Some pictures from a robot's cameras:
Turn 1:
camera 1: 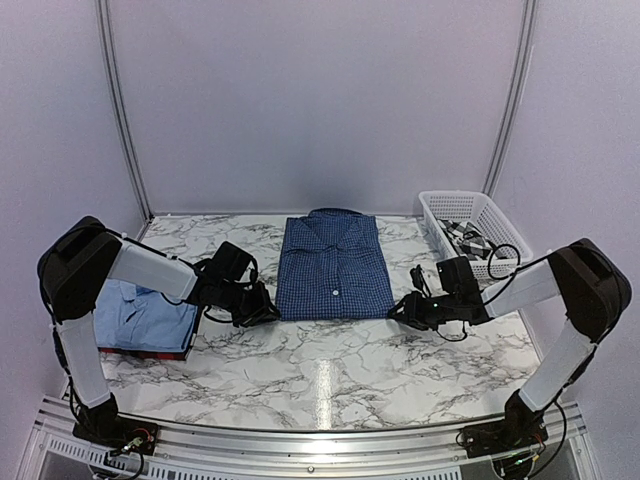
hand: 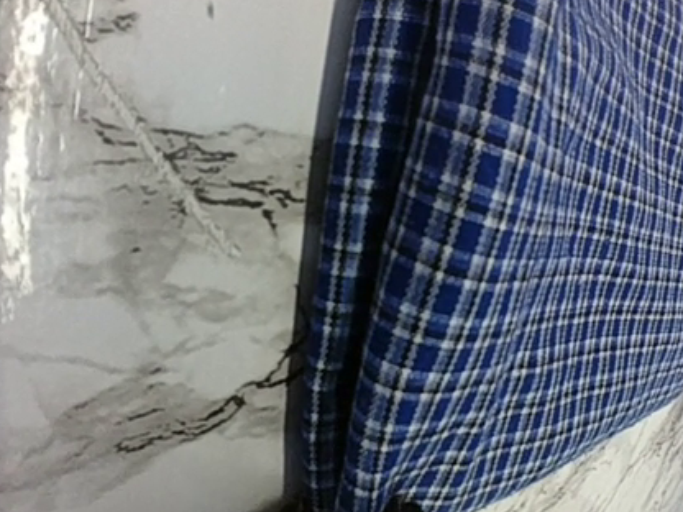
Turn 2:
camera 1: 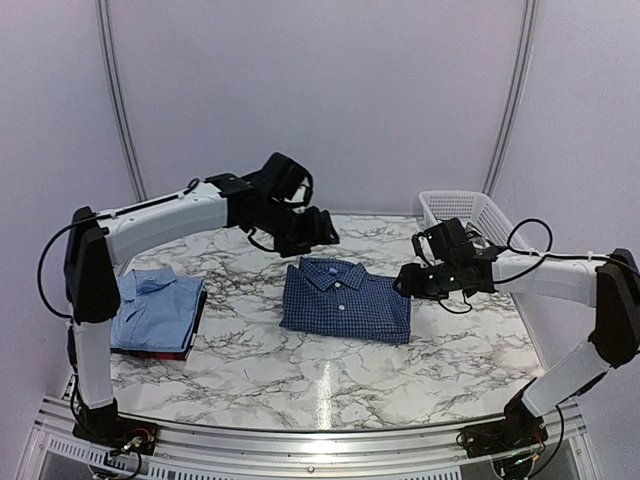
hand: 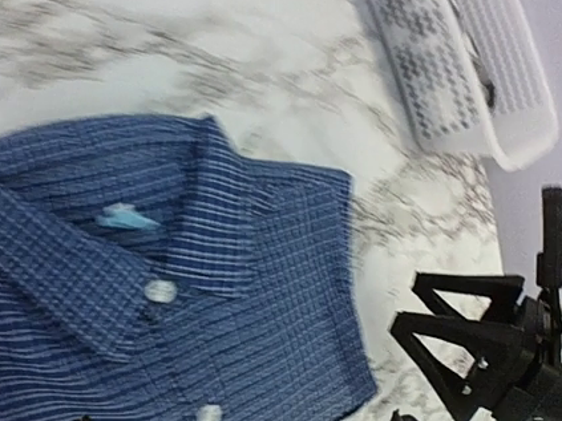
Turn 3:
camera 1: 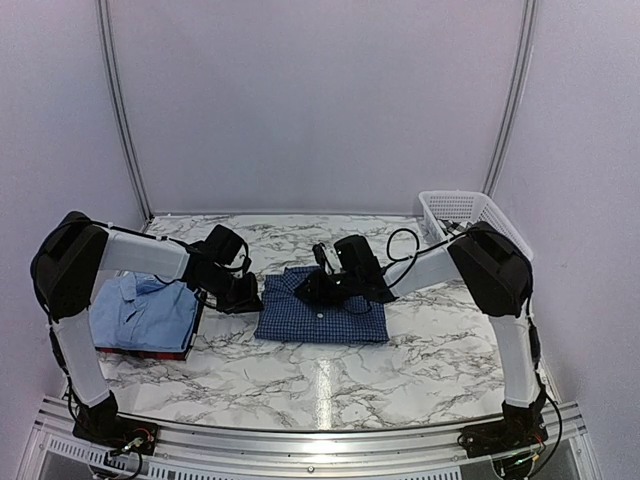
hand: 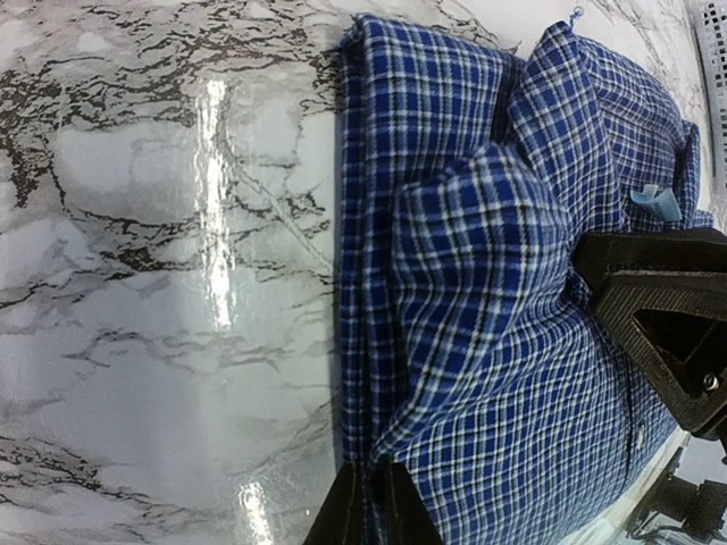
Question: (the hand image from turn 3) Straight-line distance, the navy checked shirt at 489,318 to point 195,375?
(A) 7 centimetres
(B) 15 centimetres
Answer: (A)

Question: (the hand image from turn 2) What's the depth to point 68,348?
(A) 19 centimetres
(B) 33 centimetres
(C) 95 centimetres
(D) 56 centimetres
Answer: (A)

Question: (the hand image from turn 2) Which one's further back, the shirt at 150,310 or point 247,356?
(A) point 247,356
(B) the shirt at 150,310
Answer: (A)

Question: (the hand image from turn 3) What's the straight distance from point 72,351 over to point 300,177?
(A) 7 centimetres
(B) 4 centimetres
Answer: (A)

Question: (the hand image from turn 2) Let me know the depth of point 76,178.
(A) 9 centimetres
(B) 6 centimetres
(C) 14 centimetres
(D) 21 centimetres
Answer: (D)

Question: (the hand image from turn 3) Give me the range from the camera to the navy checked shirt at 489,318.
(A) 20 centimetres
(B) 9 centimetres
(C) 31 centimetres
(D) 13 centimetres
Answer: (B)

